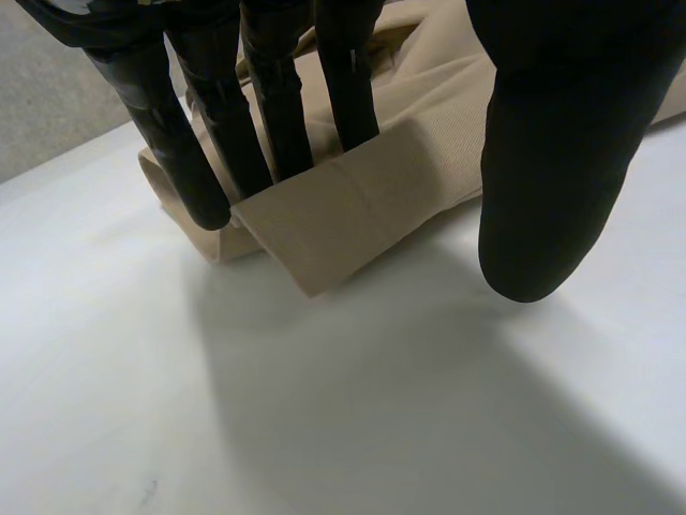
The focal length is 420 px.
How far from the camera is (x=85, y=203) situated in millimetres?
420

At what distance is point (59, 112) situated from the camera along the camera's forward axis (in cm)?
53.2

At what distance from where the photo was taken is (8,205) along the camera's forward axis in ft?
1.563

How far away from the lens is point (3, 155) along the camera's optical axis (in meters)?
0.530

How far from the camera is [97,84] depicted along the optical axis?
53.3 cm

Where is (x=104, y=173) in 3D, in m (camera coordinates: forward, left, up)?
(0.458, 0.263, 0.096)

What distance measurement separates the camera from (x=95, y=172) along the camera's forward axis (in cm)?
46.8

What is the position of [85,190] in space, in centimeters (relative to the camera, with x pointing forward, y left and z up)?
(44.2, 27.4, 7.5)

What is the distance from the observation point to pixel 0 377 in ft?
0.900

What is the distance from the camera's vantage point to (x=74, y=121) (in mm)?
543

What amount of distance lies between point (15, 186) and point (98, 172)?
0.464 ft

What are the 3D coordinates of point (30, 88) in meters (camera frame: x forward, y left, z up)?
(0.511, 0.384, 0.211)

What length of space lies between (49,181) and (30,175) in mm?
64

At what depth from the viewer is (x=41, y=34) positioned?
49.2 centimetres
